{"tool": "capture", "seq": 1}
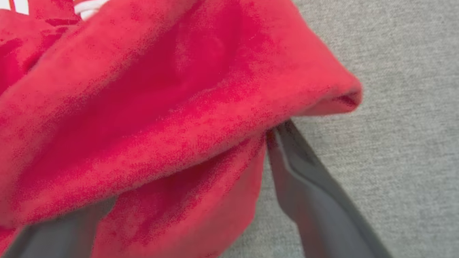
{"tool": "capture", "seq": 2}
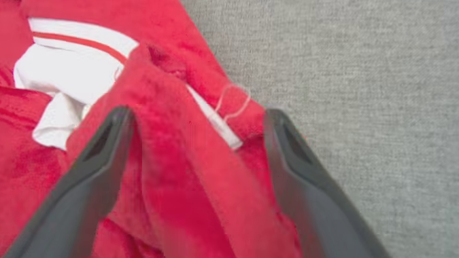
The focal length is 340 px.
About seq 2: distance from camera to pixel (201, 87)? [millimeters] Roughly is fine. Estimated at 134 mm.
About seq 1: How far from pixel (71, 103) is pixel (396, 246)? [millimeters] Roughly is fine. Close to 134 mm.
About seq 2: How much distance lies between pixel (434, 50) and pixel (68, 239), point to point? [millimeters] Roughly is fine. It's about 154 mm.
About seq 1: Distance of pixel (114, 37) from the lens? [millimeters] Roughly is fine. Roughly 68 mm.
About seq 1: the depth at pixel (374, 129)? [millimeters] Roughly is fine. Close to 158 mm.
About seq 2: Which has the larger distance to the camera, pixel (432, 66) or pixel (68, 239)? Pixel (432, 66), it's more distant.
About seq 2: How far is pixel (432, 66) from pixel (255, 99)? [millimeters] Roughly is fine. Somewhere around 74 mm.
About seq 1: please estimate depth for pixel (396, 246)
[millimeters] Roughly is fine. I'd estimate 143 mm.
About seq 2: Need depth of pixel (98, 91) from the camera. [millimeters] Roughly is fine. It's roughly 142 mm from the lens.
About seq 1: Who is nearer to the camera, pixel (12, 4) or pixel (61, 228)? Should be pixel (61, 228).
